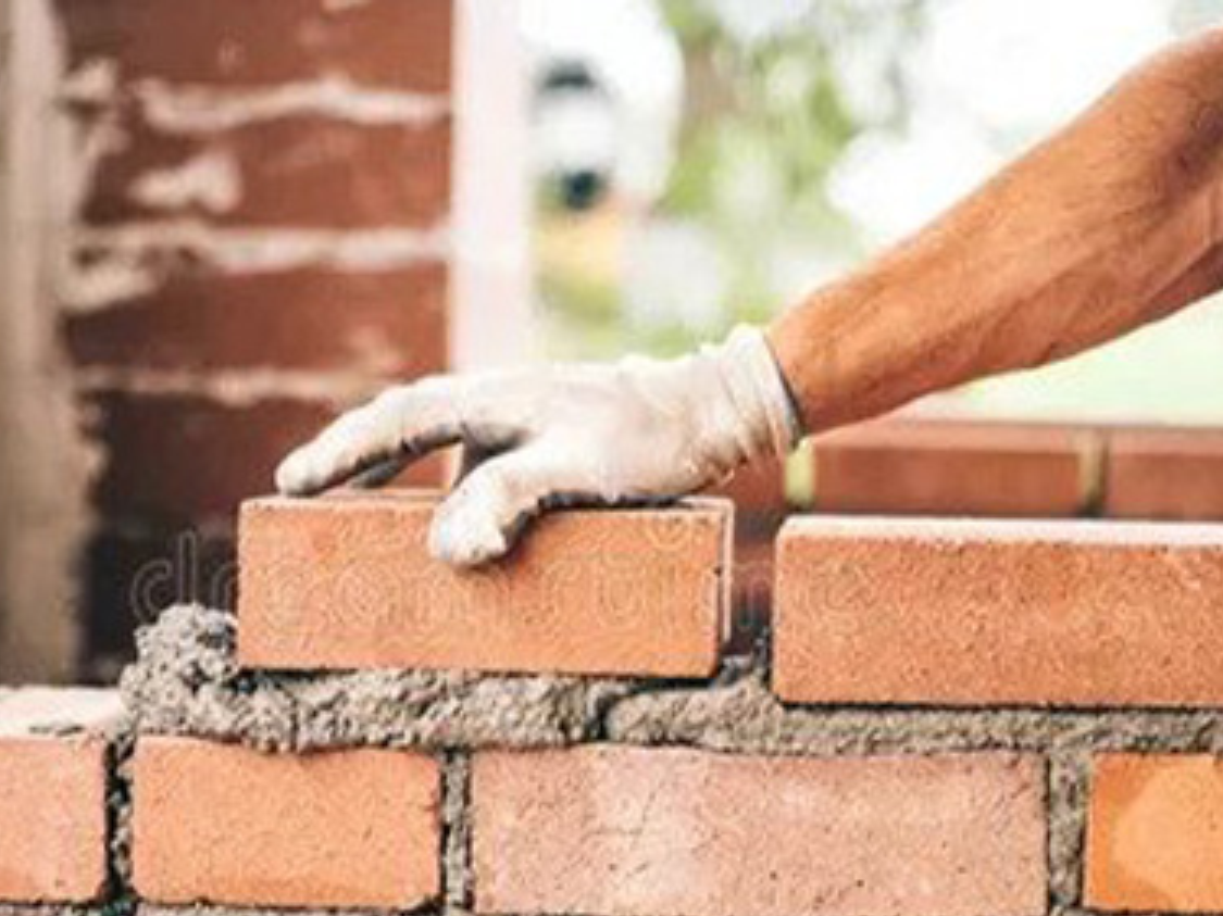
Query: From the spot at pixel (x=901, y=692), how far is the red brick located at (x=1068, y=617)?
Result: It's about 2.6 inches.
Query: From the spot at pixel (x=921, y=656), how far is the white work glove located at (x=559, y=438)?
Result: It's about 6.3 inches.
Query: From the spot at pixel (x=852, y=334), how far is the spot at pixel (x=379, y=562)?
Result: It's about 9.2 inches.
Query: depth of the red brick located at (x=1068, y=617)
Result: Around 41.7 inches.
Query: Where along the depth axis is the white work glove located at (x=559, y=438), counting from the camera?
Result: About 43.9 inches from the camera.
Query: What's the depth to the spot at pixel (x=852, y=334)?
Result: Looks like 46.4 inches.
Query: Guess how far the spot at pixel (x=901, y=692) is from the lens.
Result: Around 42.0 inches.
